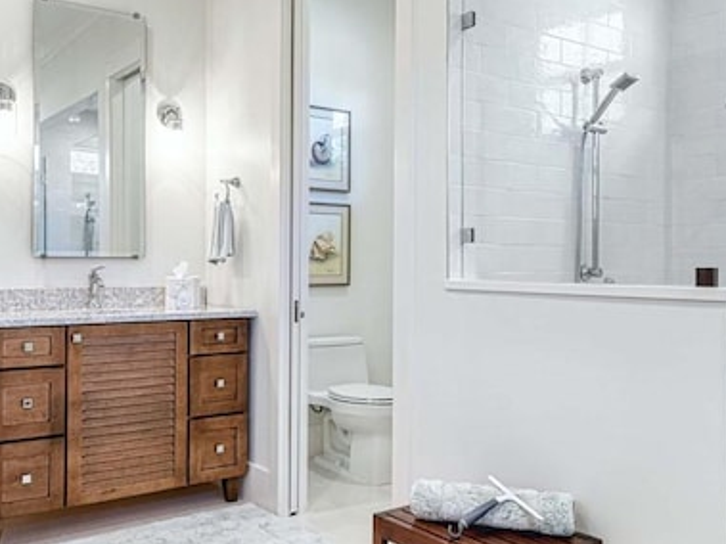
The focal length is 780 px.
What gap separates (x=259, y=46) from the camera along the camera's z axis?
3407 mm

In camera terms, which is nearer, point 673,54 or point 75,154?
point 673,54

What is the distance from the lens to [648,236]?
2.22 metres

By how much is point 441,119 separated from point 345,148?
1.79 meters

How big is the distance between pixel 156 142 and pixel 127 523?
1691mm

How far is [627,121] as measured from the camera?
2397 millimetres

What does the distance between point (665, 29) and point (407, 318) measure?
3.91 ft

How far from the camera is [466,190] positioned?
2491mm

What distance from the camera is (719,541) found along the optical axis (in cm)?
176

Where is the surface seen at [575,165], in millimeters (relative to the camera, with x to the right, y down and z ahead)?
(663, -333, 2456)

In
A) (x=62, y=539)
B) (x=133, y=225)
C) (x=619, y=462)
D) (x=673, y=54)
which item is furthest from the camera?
(x=133, y=225)

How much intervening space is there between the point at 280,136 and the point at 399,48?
81 cm

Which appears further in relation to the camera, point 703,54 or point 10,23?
point 10,23

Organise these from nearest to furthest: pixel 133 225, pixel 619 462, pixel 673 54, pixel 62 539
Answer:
pixel 619 462 → pixel 673 54 → pixel 62 539 → pixel 133 225

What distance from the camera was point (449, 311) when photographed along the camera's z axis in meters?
2.45

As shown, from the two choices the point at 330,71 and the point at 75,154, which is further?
the point at 330,71

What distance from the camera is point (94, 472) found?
296 cm

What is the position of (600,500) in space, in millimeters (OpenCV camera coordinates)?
(596, 575, 2007)

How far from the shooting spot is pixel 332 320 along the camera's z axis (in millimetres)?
4213

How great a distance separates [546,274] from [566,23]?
83 centimetres

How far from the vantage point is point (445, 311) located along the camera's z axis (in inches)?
97.0

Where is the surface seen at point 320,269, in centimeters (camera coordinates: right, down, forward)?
(-23, -2, 415)

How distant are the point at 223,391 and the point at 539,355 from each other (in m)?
1.59
